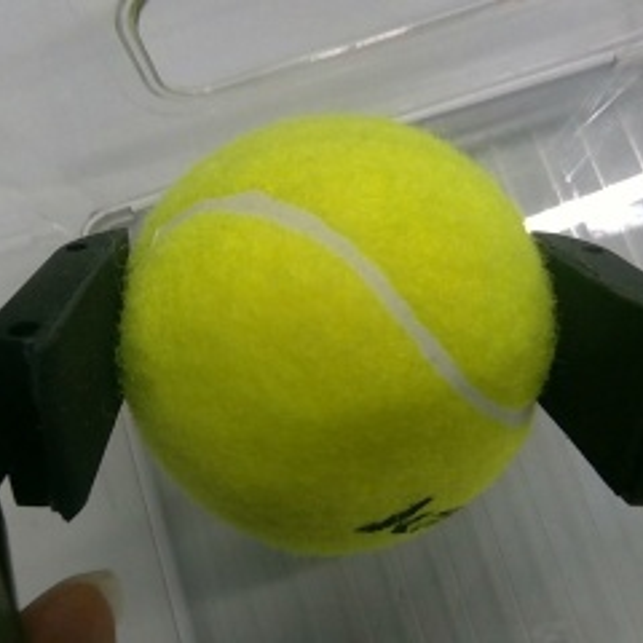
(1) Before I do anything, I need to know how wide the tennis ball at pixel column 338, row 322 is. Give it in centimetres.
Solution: 6.7
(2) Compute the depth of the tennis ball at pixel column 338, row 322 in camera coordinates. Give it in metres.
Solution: 0.076
